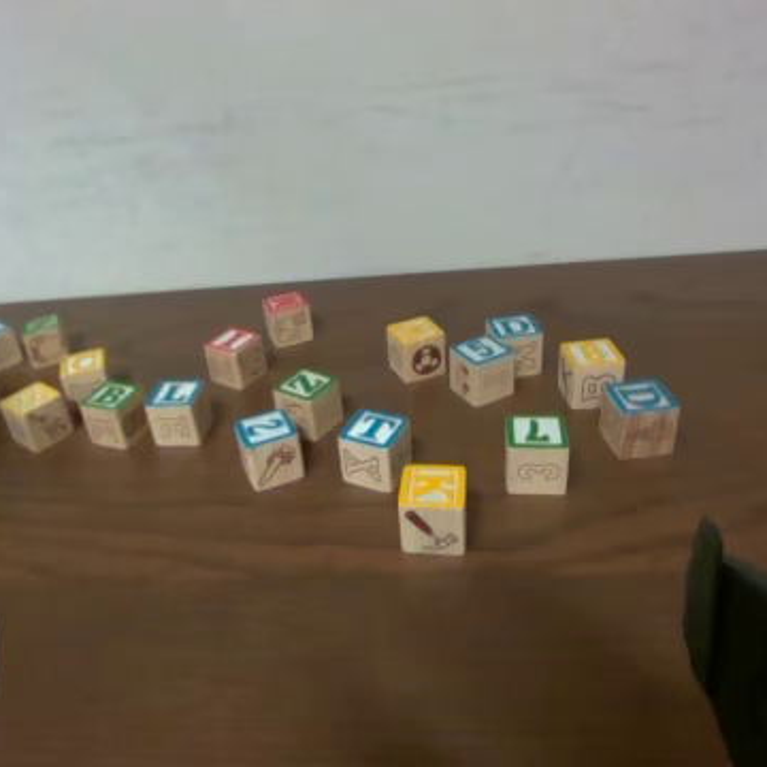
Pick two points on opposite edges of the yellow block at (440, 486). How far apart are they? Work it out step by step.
Actual size ≈ 2.9 cm
Edge pixels: (401, 486), (465, 486)
Size in the image = 465 - 401 = 64 px
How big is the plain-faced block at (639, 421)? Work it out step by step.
Actual size ≈ 4.1 cm
Edge pixels: (639, 380), (639, 457)
Size in the image = 457 - 380 = 77 px
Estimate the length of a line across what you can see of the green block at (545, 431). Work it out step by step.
Actual size ≈ 2.9 cm
Edge pixels: (508, 431), (567, 431)
Size in the image = 567 - 508 = 59 px
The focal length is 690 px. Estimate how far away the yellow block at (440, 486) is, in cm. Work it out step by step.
Distance from the camera = focal length * actual size / size in the image = 690 * 2.9 / 64 = 31.3 cm
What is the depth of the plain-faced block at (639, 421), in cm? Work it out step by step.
Distance from the camera = focal length * actual size / size in the image = 690 * 4.1 / 77 = 36.7 cm
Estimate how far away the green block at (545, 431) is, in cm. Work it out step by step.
Distance from the camera = focal length * actual size / size in the image = 690 * 2.9 / 59 = 33.9 cm
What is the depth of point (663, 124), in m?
0.53
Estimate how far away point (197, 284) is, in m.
0.64
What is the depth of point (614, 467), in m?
0.36
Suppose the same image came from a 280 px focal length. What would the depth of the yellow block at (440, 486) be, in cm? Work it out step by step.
Distance from the camera = focal length * actual size / size in the image = 280 * 2.9 / 64 = 12.7 cm
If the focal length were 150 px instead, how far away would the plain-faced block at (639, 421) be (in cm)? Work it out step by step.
Distance from the camera = focal length * actual size / size in the image = 150 * 4.1 / 77 = 8.0 cm
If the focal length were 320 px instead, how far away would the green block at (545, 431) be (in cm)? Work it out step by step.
Distance from the camera = focal length * actual size / size in the image = 320 * 2.9 / 59 = 15.7 cm
